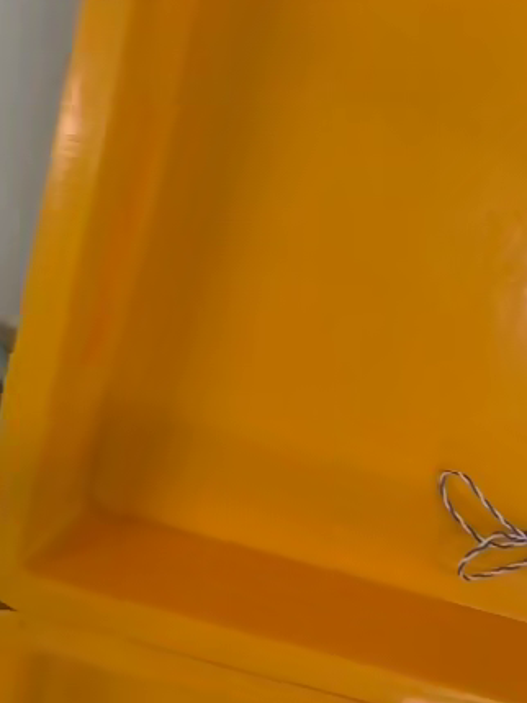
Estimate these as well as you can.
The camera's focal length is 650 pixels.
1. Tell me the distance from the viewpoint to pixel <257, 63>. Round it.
Depth: 0.27m.
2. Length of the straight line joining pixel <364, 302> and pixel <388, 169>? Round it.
Roughly 0.05m in a straight line.
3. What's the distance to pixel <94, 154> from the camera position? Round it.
Its depth is about 0.22m.
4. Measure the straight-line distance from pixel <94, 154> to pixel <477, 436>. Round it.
I get 0.19m.
